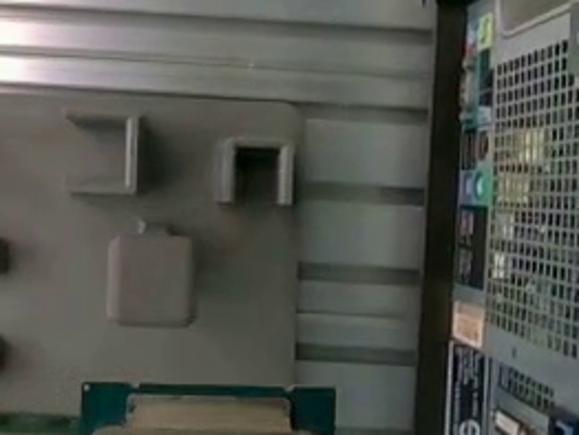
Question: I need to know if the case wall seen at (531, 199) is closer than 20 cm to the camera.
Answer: No.

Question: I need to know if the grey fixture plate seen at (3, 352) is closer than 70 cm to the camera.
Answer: Yes.

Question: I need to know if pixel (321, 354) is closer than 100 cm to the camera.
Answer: Yes.

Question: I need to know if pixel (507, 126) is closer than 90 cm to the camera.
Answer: Yes.

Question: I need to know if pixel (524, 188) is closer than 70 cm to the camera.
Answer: Yes.

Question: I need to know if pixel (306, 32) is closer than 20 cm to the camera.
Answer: No.

